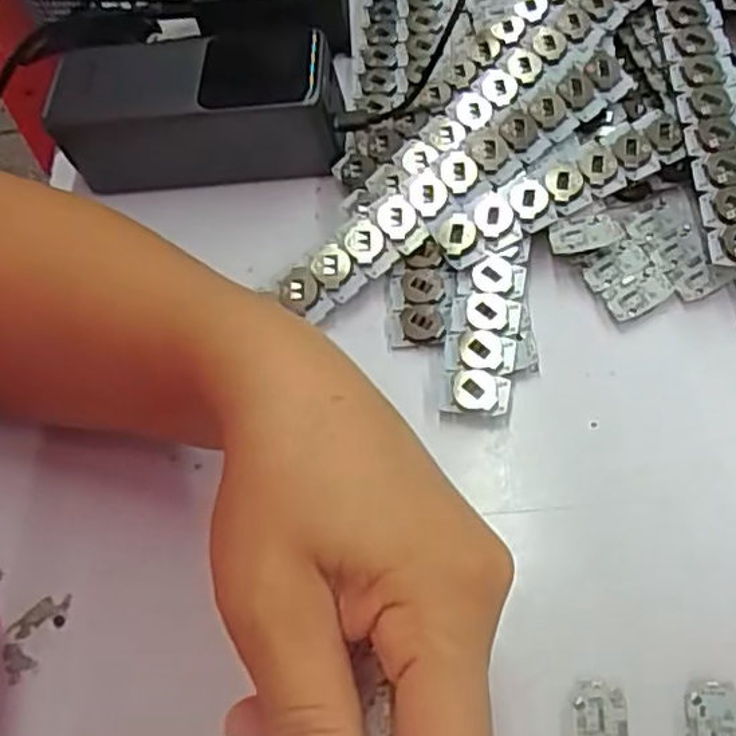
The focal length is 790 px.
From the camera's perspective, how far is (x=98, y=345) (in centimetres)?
27.8

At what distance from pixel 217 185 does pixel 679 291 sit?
0.766ft

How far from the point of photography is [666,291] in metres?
0.327

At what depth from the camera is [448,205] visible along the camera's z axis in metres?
0.354

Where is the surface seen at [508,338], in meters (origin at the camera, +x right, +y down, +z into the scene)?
(0.060, -0.013, 0.327)

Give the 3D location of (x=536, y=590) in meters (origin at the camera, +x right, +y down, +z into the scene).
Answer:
(0.063, 0.082, 0.288)

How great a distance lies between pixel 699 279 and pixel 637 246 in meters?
0.032

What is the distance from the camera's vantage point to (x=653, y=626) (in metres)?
0.271

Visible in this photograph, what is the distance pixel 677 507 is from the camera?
0.288 metres

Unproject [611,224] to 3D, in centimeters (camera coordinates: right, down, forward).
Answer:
(11.1, -6.5, 34.1)

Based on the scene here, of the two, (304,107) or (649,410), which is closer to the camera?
(649,410)

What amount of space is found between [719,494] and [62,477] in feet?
0.870

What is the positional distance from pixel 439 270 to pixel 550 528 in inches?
4.89

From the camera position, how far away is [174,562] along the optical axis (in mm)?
319

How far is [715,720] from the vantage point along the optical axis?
0.824 feet

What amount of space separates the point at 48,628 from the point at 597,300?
9.89 inches

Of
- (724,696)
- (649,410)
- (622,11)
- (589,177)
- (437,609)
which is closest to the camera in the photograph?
(437,609)

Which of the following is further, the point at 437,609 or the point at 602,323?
the point at 602,323

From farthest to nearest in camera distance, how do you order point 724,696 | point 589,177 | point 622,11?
1. point 622,11
2. point 589,177
3. point 724,696

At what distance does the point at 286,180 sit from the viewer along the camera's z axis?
0.404 m

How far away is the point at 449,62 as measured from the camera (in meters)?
0.393

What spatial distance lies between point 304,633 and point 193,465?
0.159m
